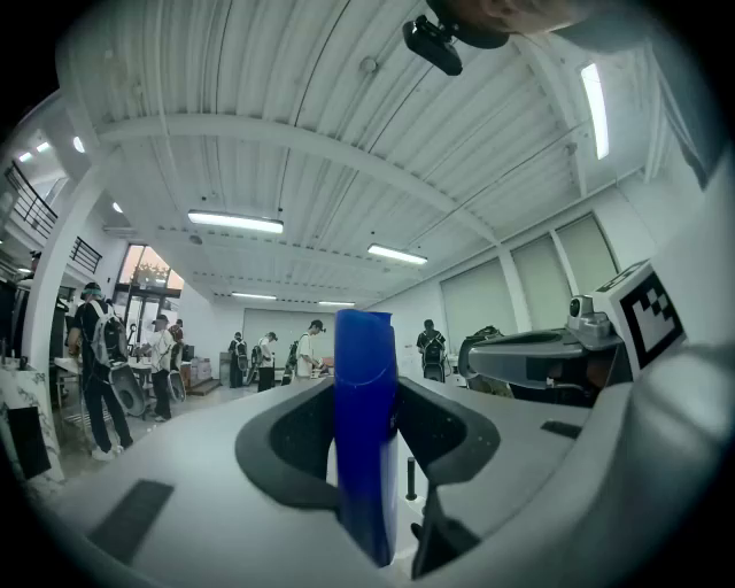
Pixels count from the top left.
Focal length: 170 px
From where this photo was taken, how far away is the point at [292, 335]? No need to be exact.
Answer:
559 cm
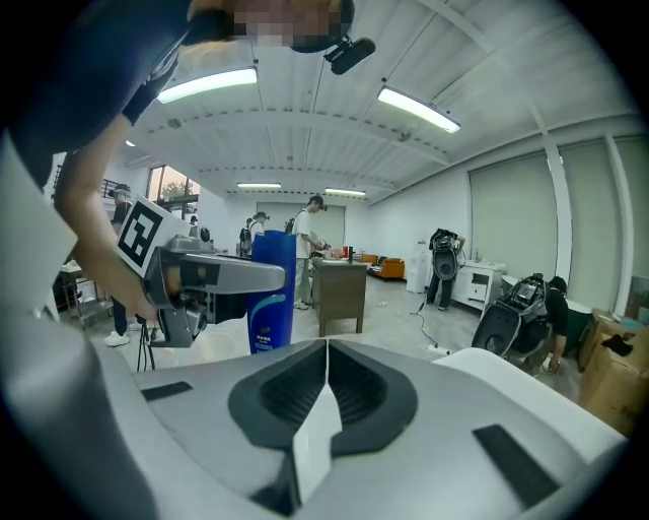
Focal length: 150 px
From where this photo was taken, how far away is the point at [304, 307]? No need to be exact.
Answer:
222 cm
